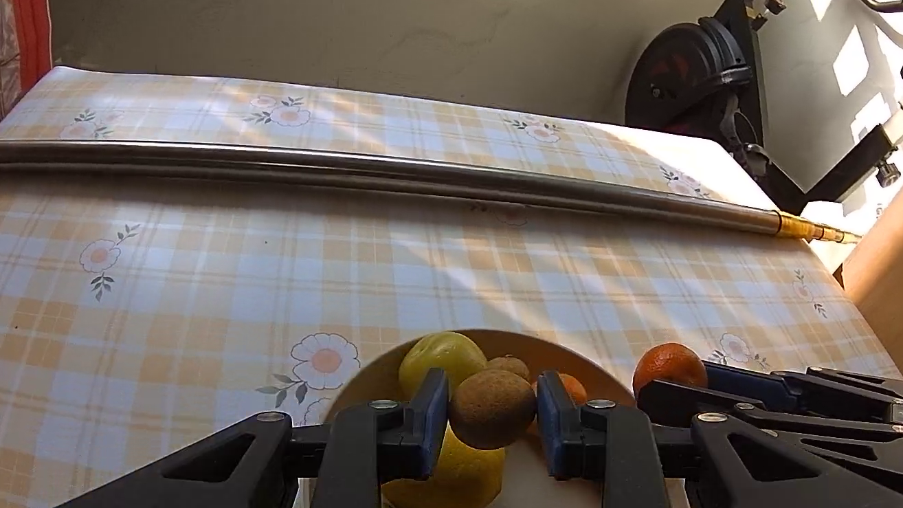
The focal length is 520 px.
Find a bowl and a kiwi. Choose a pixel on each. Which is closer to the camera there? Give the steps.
Bowl: pixel (572, 356), depth ≈ 28.1 cm
Kiwi: pixel (493, 409), depth ≈ 13.1 cm
Comparison: 13.1 < 28.1
Closer: kiwi
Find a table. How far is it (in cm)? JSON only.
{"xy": [156, 263], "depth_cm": 27.8}
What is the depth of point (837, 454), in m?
0.122
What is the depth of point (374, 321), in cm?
30.0
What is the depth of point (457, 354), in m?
0.240
